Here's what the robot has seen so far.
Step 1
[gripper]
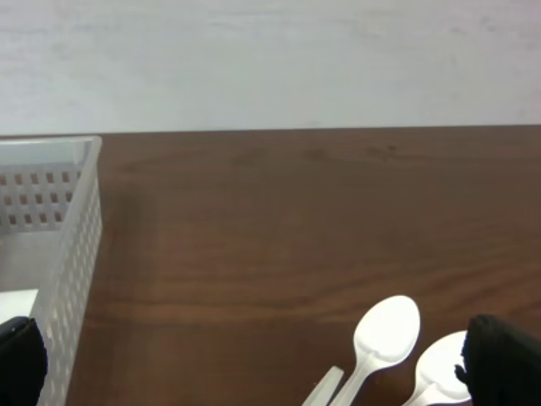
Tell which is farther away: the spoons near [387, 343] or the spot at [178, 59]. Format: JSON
{"result": "spot at [178, 59]"}
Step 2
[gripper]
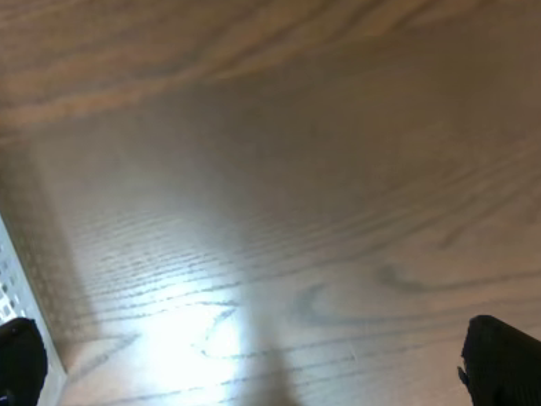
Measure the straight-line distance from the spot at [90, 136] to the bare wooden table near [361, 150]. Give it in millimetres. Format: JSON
{"result_mm": 207}
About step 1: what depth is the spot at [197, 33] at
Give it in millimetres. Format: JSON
{"result_mm": 547}
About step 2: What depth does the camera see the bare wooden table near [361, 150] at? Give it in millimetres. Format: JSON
{"result_mm": 350}
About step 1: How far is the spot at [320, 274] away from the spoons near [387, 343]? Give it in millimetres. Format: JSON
{"result_mm": 85}
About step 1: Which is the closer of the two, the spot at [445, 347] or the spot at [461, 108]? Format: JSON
{"result": "spot at [445, 347]"}
